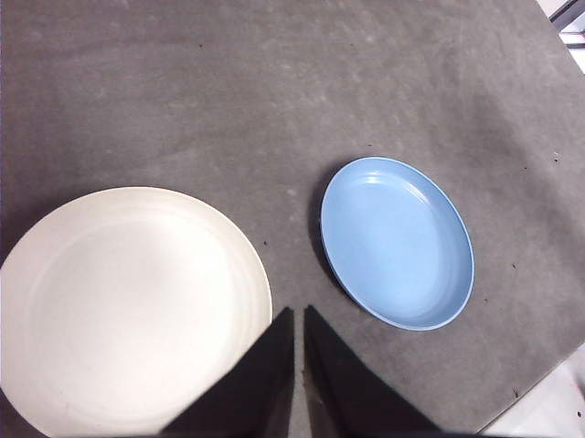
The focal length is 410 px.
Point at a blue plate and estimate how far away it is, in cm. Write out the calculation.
Pixel: (397, 242)
Edge pixels: (332, 179), (462, 309)
Span in pixels = sqrt((462 - 332)^2 + (309 - 179)^2) = 184 px
Real span ≈ 19.9 cm
Distance = focal length * real span / span in pixels = 410 * 19.9 / 184 = 44.3 cm
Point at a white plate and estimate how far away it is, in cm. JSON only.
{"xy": [137, 291], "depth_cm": 34.4}
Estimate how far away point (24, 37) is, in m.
0.39
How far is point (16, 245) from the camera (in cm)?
29.7
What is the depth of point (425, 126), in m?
0.59
